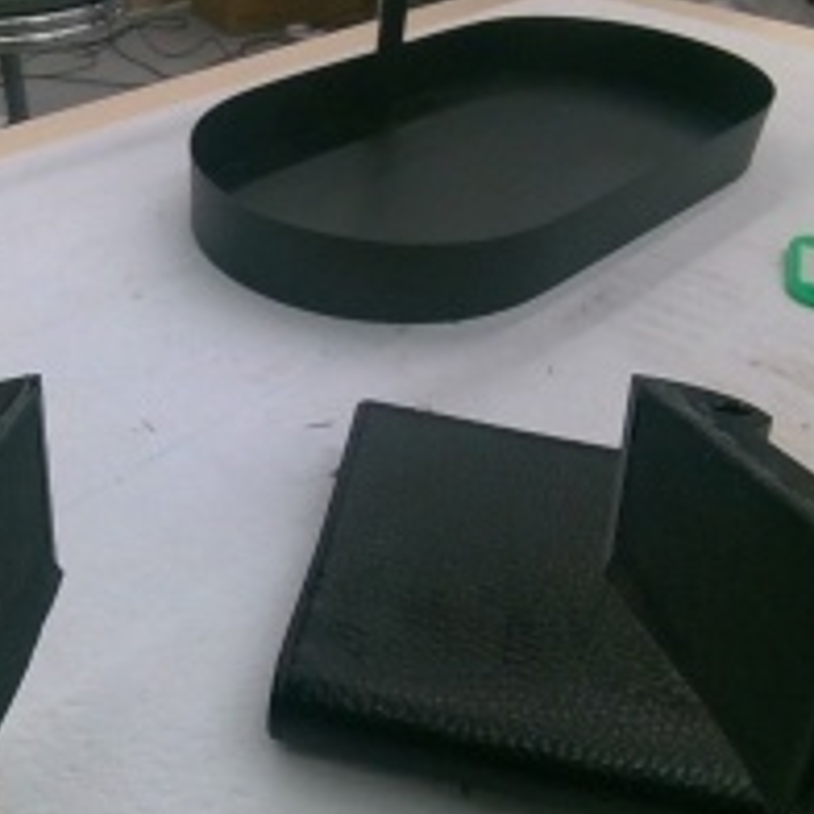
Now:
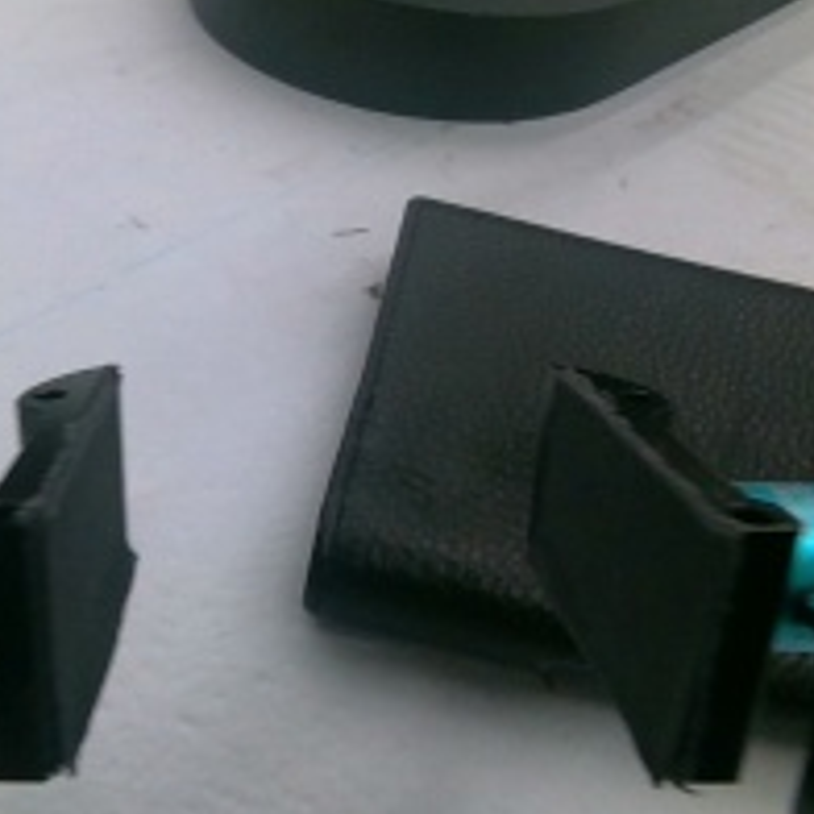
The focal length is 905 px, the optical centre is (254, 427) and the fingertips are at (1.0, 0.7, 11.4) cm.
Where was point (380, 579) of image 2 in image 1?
[325, 712]
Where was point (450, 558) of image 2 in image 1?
[375, 693]
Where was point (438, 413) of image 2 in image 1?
[372, 577]
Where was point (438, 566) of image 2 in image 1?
[365, 700]
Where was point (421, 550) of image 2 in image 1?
[353, 688]
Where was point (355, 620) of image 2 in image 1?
[311, 746]
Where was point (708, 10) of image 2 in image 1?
[633, 211]
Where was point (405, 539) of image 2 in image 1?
[341, 680]
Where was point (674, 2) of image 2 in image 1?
[605, 206]
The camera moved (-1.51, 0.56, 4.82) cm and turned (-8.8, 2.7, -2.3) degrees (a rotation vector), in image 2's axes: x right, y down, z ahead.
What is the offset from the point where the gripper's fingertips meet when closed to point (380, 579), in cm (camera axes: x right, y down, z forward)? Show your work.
Same point in image 1: (325, 712)
Lens distortion: small
With the camera's turn undone = (325, 712) rotated by (8.8, -2.7, 2.3) degrees = (272, 566)
Parallax in x = 272 − 380 = -108 px
Pixels from centre = 272 − 254 = 18 px
Depth = (focal length × move right − pixels from centre × move ahead) ÷ parallax = (905 × (-1.51) − 18 × 4.82) ÷ (-108) = (-1366.55 − 86.76) ÷ (-108) = -1453.31 ÷ (-108) = 13.5 cm
Right of the camera = (x − centre x) × depth ÷ focal length = (380 − 254) × 13.5 ÷ 905 = 1.9 cm
Down from the camera = (y − centre y) × depth ÷ focal length = (579 − 427) × 13.5 ÷ 905 = 2.3 cm
From the fingertips = (right, down, depth) − fingertips = (1.9, 2.3, 13.5) − (1.0, 0.7, 11.4) = (0.9, 1.6, 2.1) cm
Would closing now pinch that exact spot? no
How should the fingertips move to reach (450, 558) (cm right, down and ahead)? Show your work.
Same point in image 1: (375, 693)
Lens distortion: small
With the camera's turn undone = (375, 693) rotated by (8.8, -2.7, 2.3) degrees = (321, 550)
Parallax in x = 321 − 450 = -129 px
Pixels from centre = 321 − 254 = 67 px
Depth = (focal length × move right − pixels from centre × move ahead) ÷ parallax = (905 × (-1.51) − 67 × 4.82) ÷ (-129) = (-1366.55 − 322.94) ÷ (-129) = -1689.49 ÷ (-129) = 13.1 cm
Right of the camera = (x − centre x) × depth ÷ focal length = (450 − 254) × 13.1 ÷ 905 = 2.8 cm
Down from the camera = (y − centre y) × depth ÷ focal length = (558 − 427) × 13.1 ÷ 905 = 1.9 cm
From the fingertips = (right, down, depth) − fingertips = (2.8, 1.9, 13.1) − (1.0, 0.7, 11.4) = (1.8, 1.2, 1.7) cm
Would closing now pinch that exact spot? maybe
